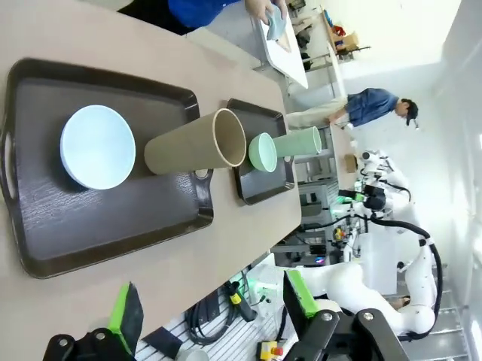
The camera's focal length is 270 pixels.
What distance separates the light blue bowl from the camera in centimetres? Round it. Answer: 35 centimetres
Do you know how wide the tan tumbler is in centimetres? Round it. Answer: 7 centimetres
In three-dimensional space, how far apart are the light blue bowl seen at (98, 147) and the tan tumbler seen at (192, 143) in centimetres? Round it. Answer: 14 centimetres
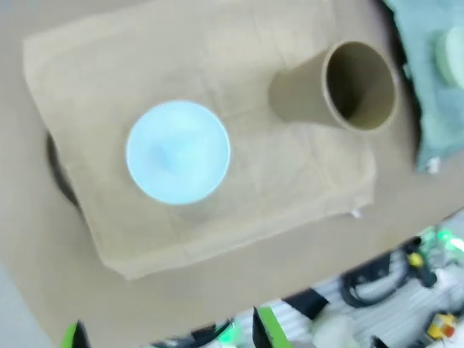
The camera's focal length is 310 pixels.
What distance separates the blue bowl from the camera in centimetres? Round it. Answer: 35 centimetres
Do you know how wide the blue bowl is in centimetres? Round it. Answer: 12 centimetres
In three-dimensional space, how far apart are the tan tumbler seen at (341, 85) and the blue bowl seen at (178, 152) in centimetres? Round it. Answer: 20 centimetres
